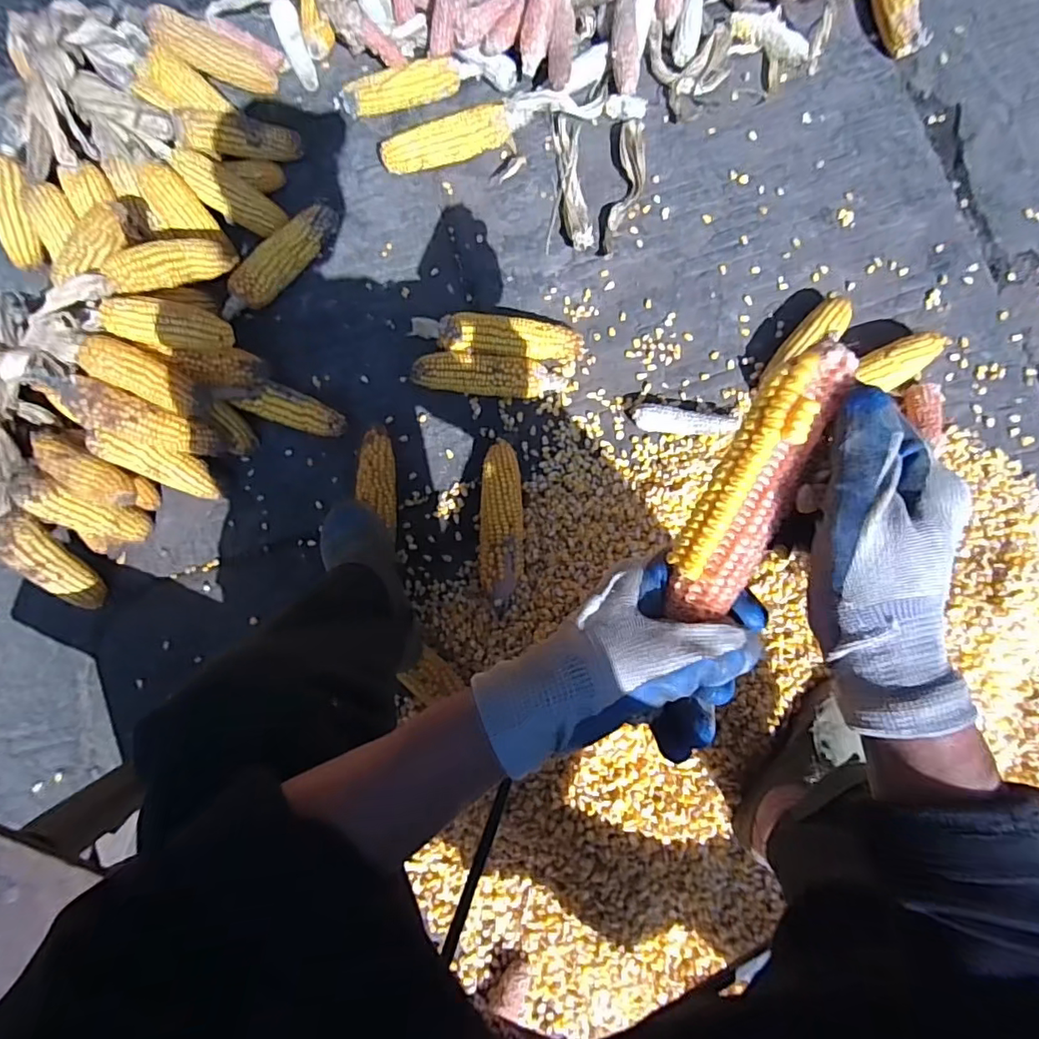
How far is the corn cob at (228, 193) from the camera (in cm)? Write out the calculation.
Opposite edges: (173, 151), (276, 230)
Actual size ≈ 19.6 cm
Apparent size = √((276 - 173)² + (230 - 151)²) = 130 px
Focal length ≈ 550 px
Distance = focal length × actual size / apparent size = 550 × 19.6 / 130 = 82.9 cm
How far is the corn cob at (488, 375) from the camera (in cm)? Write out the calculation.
Opposite edges: (411, 367), (566, 384)
Actual size ≈ 21.9 cm
Apparent size = √((566 - 411)² + (384 - 367)²) = 156 px
Distance = focal length × actual size / apparent size = 550 × 21.9 / 156 = 77.2 cm
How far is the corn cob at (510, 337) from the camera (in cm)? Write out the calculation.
Opposite edges: (438, 327), (583, 344)
Actual size ≈ 20.6 cm
Apparent size = √((583 - 438)² + (344 - 327)²) = 146 px
Distance = focal length × actual size / apparent size = 550 × 20.6 / 146 = 77.6 cm
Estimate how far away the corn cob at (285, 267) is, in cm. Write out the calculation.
Opposite edges: (222, 314), (333, 210)
Actual size ≈ 23.0 cm
Apparent size = √((333 - 222)² + (314 - 210)²) = 152 px
Distance = focal length × actual size / apparent size = 550 × 23.0 / 152 = 83.2 cm
